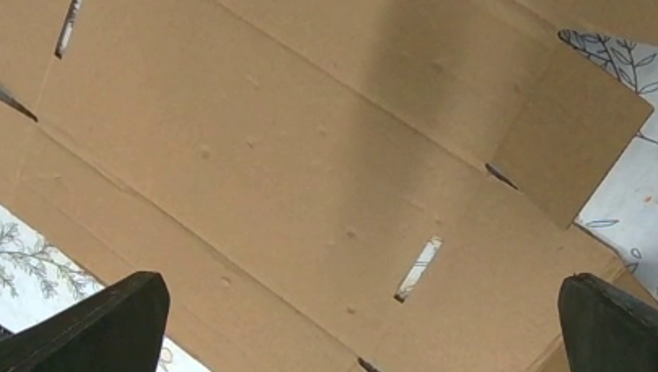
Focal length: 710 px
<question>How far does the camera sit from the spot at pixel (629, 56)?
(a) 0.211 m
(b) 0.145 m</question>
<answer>a</answer>
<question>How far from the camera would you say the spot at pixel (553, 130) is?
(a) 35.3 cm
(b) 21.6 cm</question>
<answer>b</answer>
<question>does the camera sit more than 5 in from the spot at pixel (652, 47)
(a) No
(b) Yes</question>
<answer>b</answer>
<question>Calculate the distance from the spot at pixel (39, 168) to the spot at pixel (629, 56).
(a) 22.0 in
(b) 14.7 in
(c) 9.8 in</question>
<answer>c</answer>
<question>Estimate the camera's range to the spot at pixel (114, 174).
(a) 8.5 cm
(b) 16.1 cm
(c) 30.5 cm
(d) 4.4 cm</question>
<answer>c</answer>
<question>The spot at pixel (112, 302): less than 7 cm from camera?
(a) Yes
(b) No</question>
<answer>b</answer>
